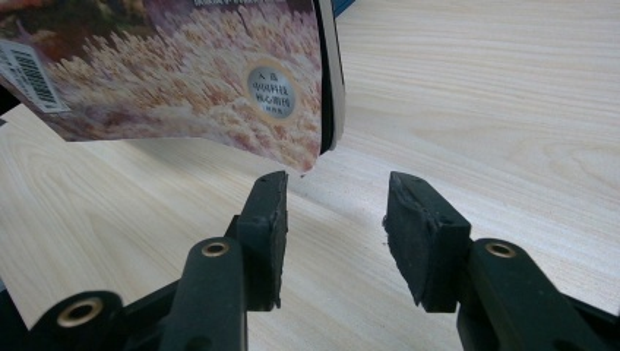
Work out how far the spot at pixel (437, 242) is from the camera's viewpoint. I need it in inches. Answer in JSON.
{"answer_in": 2.8}
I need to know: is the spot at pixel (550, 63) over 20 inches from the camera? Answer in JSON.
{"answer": false}
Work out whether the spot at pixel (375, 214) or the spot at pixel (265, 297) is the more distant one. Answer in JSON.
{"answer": "spot at pixel (375, 214)"}
